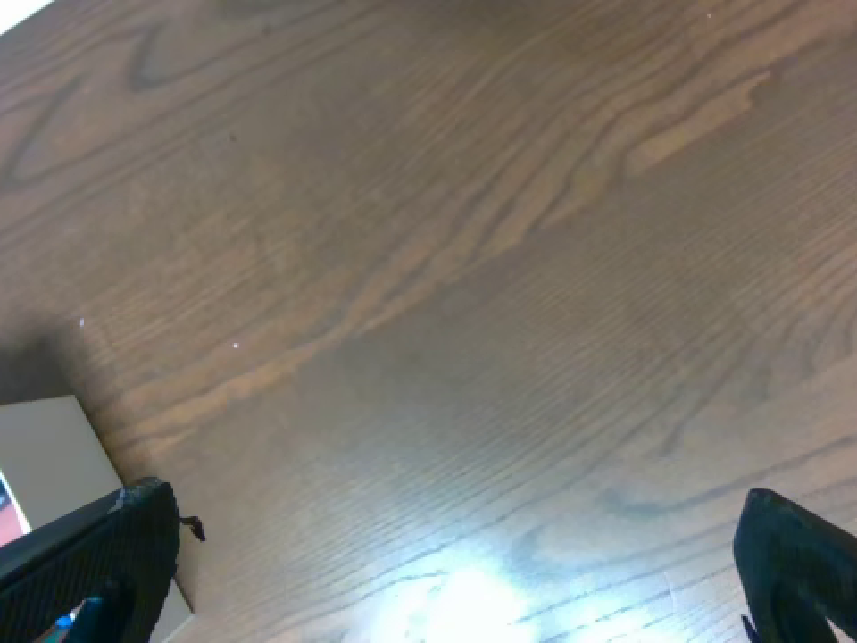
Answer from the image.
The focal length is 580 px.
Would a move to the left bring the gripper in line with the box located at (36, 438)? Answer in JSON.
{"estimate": true}
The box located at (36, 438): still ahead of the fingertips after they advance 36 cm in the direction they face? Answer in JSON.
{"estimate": false}
